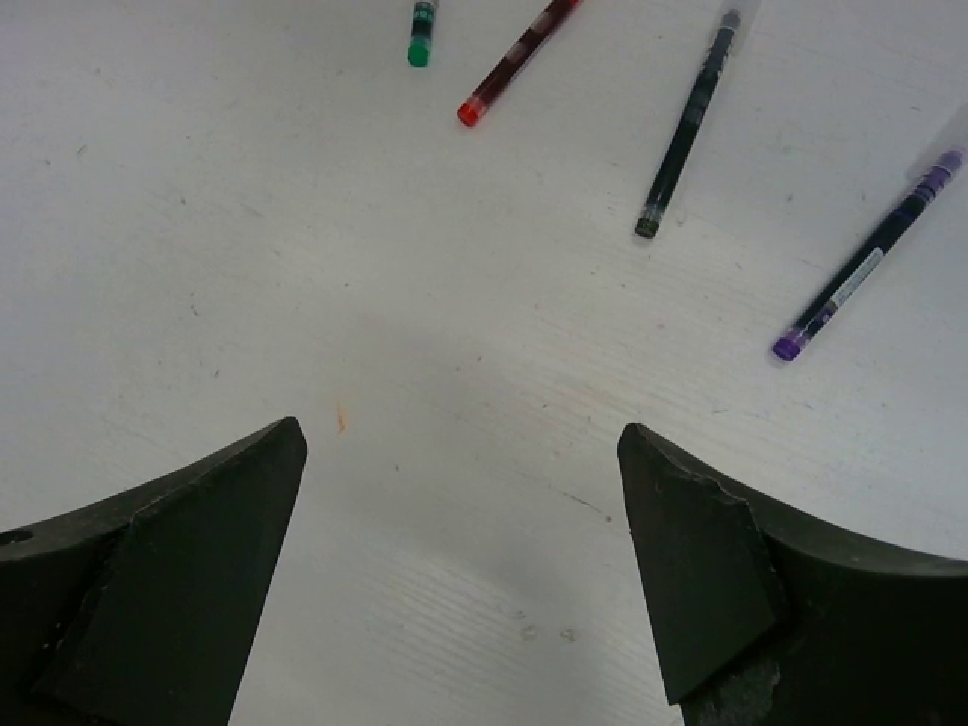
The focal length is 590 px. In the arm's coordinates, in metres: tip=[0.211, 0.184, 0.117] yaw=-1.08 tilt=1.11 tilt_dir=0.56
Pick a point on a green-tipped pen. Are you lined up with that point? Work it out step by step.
Green-tipped pen: at (424, 34)
Where the gripper would land, going straight down: (500, 464)
Error right in the image ≈ -0.036 m
Error up in the image ≈ 0.202 m
Image right, in the arm's axes = (cos(yaw), sin(yaw)) = (cos(-1.08), sin(-1.08)) = (0.471, -0.882)
Image up, in the arm's axes = (-sin(yaw), cos(yaw)) = (0.882, 0.471)
Move = error right * image right + error up * image up = -0.036 * (0.471, -0.882) + 0.202 * (0.882, 0.471) = (0.161, 0.127) m
New position = tip + move = (0.211, 0.184) + (0.161, 0.127) = (0.372, 0.311) m
Length of the move = sqrt(0.161^2 + 0.127^2) = 0.205 m
Lined up (within 0.02 m)? 0.205 >= 0.02, so no
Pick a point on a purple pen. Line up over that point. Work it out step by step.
Purple pen: at (864, 256)
Where the gripper would land, going straight down: (500, 464)
Error right in the image ≈ 0.150 m
Error up in the image ≈ 0.083 m
Image right, in the arm's axes = (cos(yaw), sin(yaw)) = (cos(-1.08), sin(-1.08)) = (0.471, -0.882)
Image up, in the arm's axes = (-sin(yaw), cos(yaw)) = (0.882, 0.471)
Move = error right * image right + error up * image up = 0.150 * (0.471, -0.882) + 0.083 * (0.882, 0.471) = (0.144, -0.093) m
New position = tip + move = (0.211, 0.184) + (0.144, -0.093) = (0.355, 0.091) m
Length of the move = sqrt(0.144^2 + (-0.093)^2) = 0.171 m
Already lined up (within 0.02 m)? 0.171 >= 0.02, so no
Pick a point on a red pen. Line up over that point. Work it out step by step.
Red pen: at (519, 61)
Where the gripper would land, going straight down: (500, 464)
Error right in the image ≈ 0.010 m
Error up in the image ≈ 0.184 m
Image right, in the arm's axes = (cos(yaw), sin(yaw)) = (cos(-1.08), sin(-1.08)) = (0.471, -0.882)
Image up, in the arm's axes = (-sin(yaw), cos(yaw)) = (0.882, 0.471)
Move = error right * image right + error up * image up = 0.010 * (0.471, -0.882) + 0.184 * (0.882, 0.471) = (0.167, 0.078) m
New position = tip + move = (0.211, 0.184) + (0.167, 0.078) = (0.378, 0.262) m
Length of the move = sqrt(0.167^2 + 0.078^2) = 0.184 m
Already lined up (within 0.02 m)? 0.184 >= 0.02, so no
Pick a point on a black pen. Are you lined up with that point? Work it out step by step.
Black pen: at (687, 123)
Where the gripper would land, going straight down: (500, 464)
Error right in the image ≈ 0.083 m
Error up in the image ≈ 0.147 m
Image right, in the arm's axes = (cos(yaw), sin(yaw)) = (cos(-1.08), sin(-1.08)) = (0.471, -0.882)
Image up, in the arm's axes = (-sin(yaw), cos(yaw)) = (0.882, 0.471)
Move = error right * image right + error up * image up = 0.083 * (0.471, -0.882) + 0.147 * (0.882, 0.471) = (0.169, -0.004) m
New position = tip + move = (0.211, 0.184) + (0.169, -0.004) = (0.380, 0.180) m
Length of the move = sqrt(0.169^2 + (-0.004)^2) = 0.169 m
Lined up (within 0.02 m)? 0.169 >= 0.02, so no
